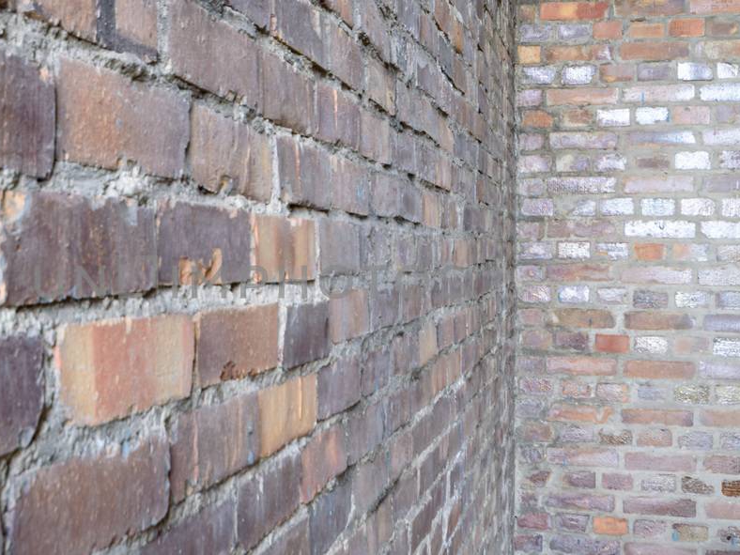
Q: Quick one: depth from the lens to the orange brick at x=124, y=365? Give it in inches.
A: 30.8
